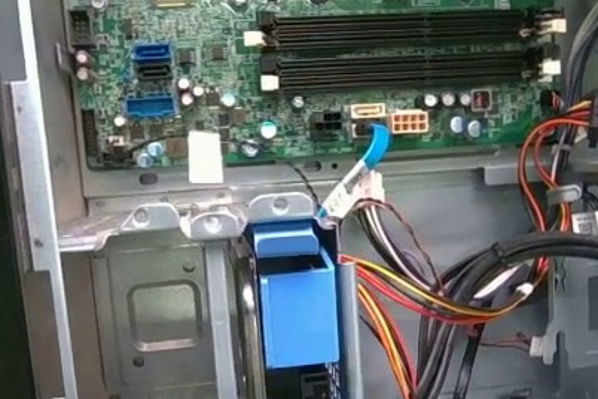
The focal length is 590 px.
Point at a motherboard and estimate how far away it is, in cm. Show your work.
Location: (281, 14)
Edge pixels: (69, 20), (560, 20)
Size in pixels = 560 - 69 = 491 px
True size ≈ 24.2 cm
Distance from the camera = focal length · true size / size in pixels = 590 · 24.2 / 491 = 29.1 cm
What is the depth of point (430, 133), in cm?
31.1
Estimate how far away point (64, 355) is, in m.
0.148
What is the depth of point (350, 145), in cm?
30.4
